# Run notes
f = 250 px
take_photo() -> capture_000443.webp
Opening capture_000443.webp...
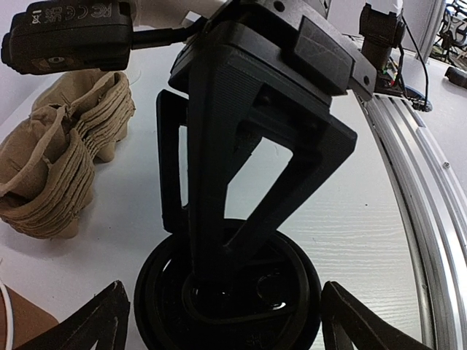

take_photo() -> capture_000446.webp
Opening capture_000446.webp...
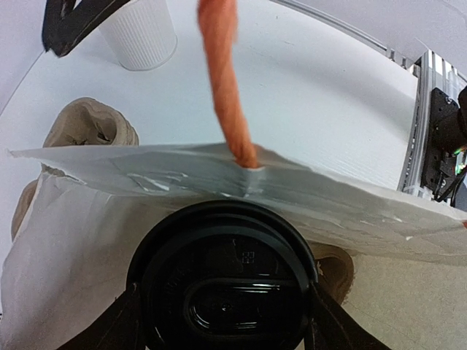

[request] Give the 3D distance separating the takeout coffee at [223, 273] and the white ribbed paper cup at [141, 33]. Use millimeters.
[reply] Roughly 319 mm.
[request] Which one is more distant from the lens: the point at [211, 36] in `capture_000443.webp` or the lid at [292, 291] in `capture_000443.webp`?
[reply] The lid at [292, 291] in `capture_000443.webp`.
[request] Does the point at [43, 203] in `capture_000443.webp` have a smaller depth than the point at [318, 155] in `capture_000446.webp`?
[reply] Yep.
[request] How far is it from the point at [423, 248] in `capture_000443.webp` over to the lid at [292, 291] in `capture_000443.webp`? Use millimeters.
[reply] Roughly 207 mm.
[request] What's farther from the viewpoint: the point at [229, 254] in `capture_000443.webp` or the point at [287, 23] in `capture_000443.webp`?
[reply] The point at [229, 254] in `capture_000443.webp`.
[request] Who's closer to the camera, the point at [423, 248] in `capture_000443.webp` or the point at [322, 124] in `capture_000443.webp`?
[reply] The point at [322, 124] in `capture_000443.webp`.
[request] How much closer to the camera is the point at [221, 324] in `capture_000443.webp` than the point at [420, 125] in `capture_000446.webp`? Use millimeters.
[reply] 230 mm.
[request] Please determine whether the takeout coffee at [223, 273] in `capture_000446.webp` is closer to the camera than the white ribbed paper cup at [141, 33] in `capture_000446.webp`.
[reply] Yep.
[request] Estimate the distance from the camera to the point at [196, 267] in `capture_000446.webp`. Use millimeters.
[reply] Roughly 90 mm.
